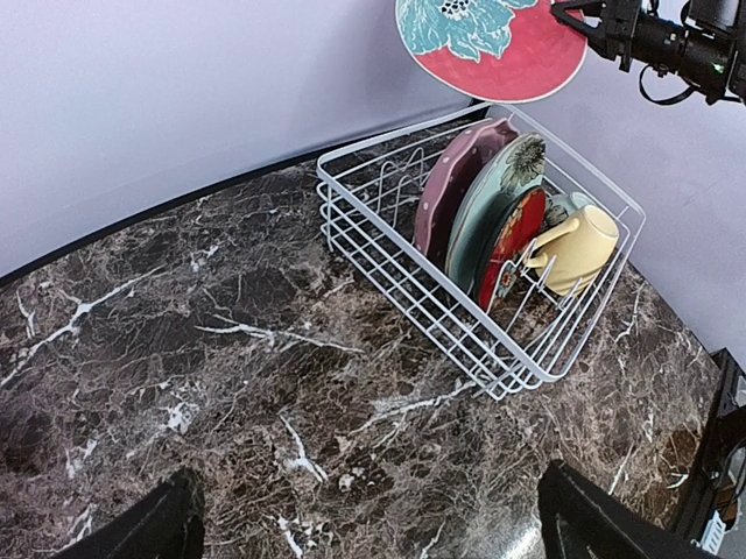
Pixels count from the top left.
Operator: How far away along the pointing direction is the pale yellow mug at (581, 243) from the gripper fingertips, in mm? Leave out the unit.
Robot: 338
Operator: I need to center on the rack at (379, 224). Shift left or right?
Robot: right
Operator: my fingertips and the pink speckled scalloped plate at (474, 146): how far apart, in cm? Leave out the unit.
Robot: 33.0
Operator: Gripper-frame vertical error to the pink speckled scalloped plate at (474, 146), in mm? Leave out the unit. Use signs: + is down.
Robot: -60
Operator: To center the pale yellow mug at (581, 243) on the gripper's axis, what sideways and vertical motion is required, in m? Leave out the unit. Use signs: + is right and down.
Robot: (0.249, 0.043)
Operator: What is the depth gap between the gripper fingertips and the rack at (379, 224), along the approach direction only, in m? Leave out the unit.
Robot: 0.279
